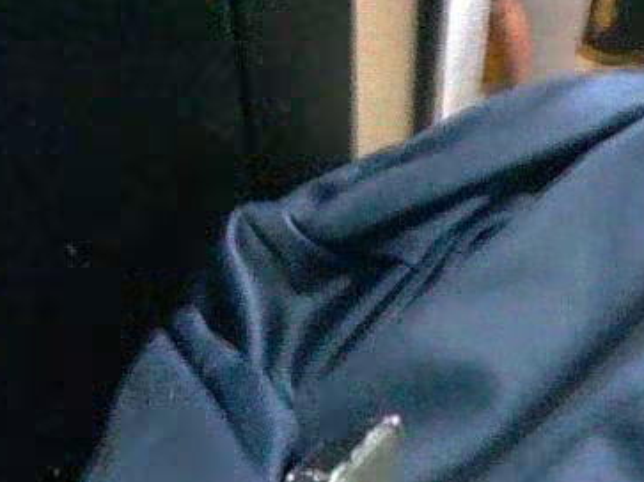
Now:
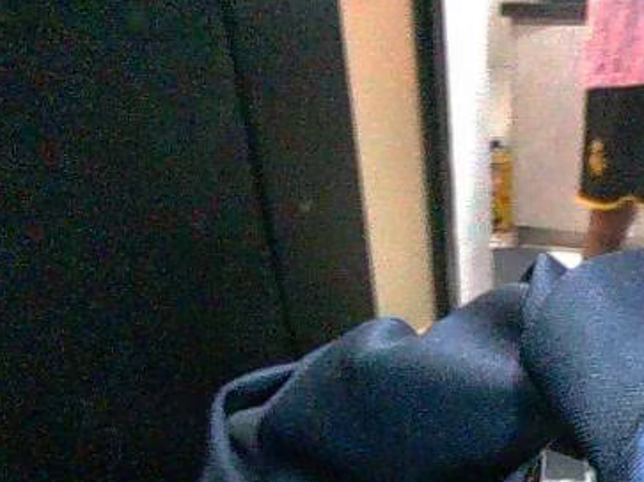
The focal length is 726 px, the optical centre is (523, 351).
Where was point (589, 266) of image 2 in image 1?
moved
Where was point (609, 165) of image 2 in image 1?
[619, 18]
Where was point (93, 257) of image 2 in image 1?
out of view
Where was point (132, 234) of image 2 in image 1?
out of view
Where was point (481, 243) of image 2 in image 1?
[467, 87]
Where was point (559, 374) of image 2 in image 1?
moved
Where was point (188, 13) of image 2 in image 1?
out of view
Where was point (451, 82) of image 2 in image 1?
out of view
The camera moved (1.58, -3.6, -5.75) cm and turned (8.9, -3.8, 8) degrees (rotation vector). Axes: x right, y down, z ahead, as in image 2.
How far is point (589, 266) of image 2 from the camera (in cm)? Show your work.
In image 1: it moved, so can't triangulate
Depth by eye ≈ 11.4 cm
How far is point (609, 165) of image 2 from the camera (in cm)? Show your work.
In image 1: (619, 18)
Lens distortion: small
Corrected for the turn = (619, 18) rotated by (-8.9, 3.8, -8) degrees = (624, 131)
Disparity in y = 131 - 165 = -34 px
Pixels from centre = 131 - 351 = -220 px
Depth = (focal length · move down - pixels from centre · move ahead) / disparity = (726 · (-3.6) - (-220) · (-5.75)) / (-34) = (-2613.6 - 1265) / (-34) = -3878.6 / (-34) = 114.1 cm
